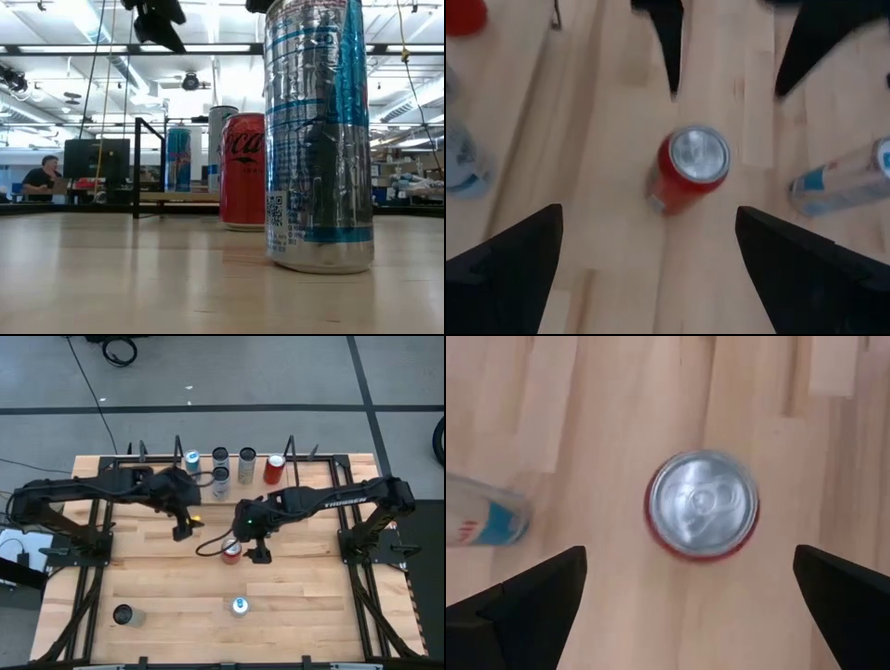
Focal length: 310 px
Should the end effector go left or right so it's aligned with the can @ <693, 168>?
Right, I think.
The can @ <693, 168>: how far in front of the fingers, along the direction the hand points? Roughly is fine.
Roughly 14 cm.
